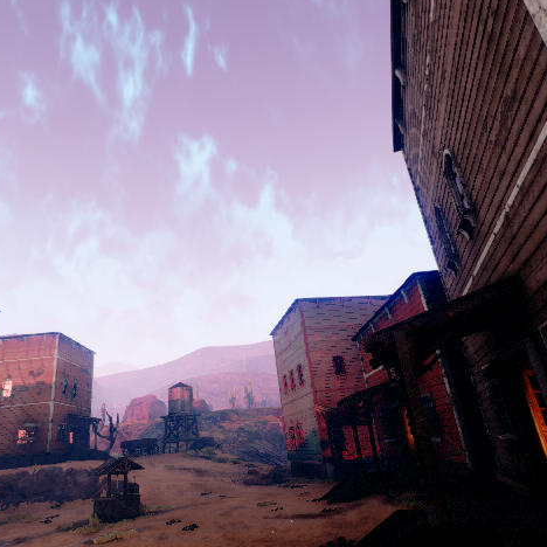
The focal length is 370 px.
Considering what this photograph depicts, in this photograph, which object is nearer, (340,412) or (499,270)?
(499,270)

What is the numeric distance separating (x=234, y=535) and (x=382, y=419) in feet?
32.5

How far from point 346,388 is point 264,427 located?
29.1 meters

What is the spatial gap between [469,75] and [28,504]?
28.2 meters

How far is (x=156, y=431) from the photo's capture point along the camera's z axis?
49180mm

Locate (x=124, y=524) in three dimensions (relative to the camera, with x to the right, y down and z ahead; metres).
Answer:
(-5.41, 9.11, 12.48)

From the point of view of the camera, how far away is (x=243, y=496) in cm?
1728

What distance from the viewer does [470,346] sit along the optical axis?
944cm

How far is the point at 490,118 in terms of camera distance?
18.5 ft

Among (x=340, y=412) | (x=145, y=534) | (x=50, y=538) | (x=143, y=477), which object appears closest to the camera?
(x=145, y=534)

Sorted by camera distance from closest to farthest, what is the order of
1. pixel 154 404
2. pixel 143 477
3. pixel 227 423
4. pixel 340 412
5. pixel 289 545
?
pixel 289 545 < pixel 340 412 < pixel 143 477 < pixel 227 423 < pixel 154 404

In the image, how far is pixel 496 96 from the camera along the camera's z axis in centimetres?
532

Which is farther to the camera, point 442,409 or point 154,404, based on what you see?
point 154,404

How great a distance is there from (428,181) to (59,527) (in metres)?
17.6

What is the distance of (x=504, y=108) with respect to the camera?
513cm

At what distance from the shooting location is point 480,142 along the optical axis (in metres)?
6.17

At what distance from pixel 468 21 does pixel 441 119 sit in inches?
92.9

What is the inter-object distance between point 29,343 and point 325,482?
28309 millimetres

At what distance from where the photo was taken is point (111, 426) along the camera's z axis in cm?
3751

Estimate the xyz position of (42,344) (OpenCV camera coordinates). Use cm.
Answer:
(-2091, 649, 3202)

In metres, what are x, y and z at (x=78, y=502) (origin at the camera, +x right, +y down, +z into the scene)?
(-11.49, 13.52, 20.25)

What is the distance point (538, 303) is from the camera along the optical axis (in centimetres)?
525

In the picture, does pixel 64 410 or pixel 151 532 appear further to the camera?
pixel 64 410
